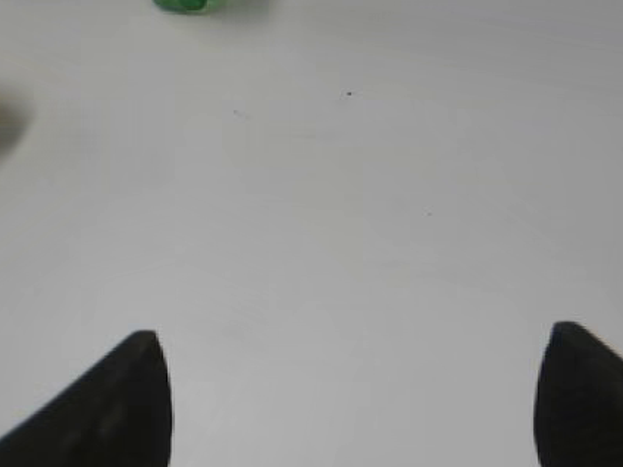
(1) Give the depth of the point at <323, 135> relative to the camera. [meters]
Solution: approx. 0.456 m
(2) What's the straight distance from the point at <573, 392> over to the point at <457, 34>? [meters]
Solution: approx. 0.453 m
(3) Give me the depth of the point at <134, 84>. [meters]
Solution: approx. 0.488 m
(4) Is it the point at <125, 385> or the point at <179, 31> that's farther from the camera?
Solution: the point at <179, 31>
(5) dist the point at <31, 85> to the point at <179, 31>? [meters]
Solution: approx. 0.106 m
(6) Give me the direct distance from the point at <323, 135> to the point at <125, 385>. [meters]
Solution: approx. 0.367 m
(7) What's the camera depth reading for the point at <31, 85>? [meters]
Solution: approx. 0.486 m
